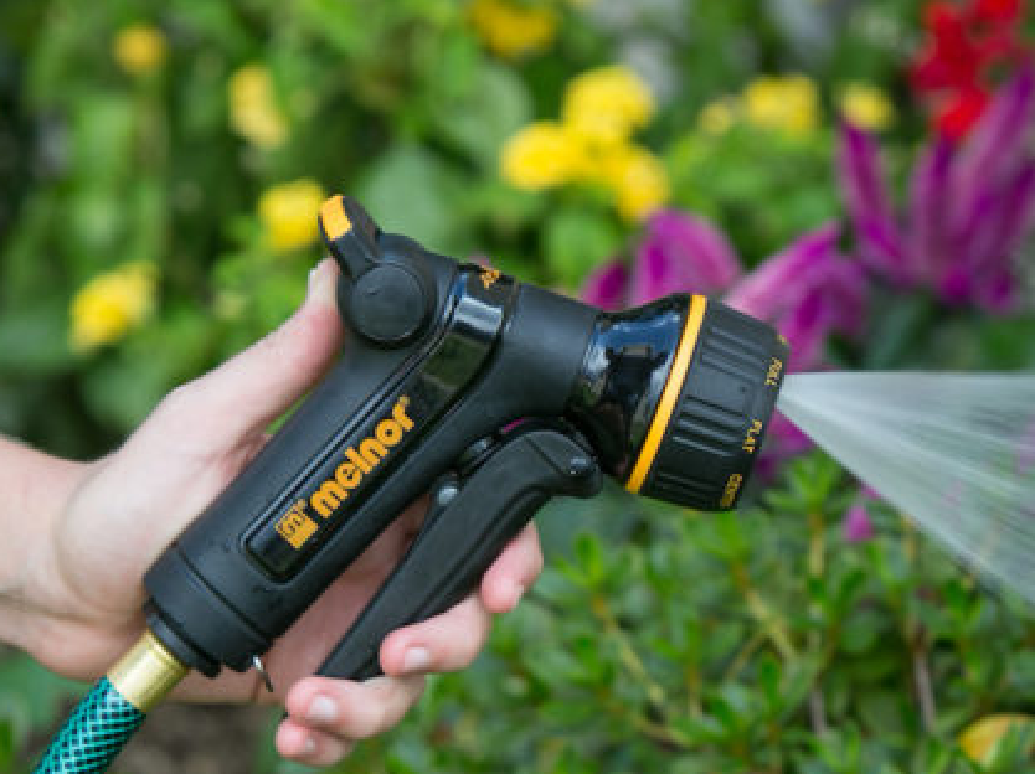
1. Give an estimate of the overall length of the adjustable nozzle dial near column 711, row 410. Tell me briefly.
close to 5.7 cm
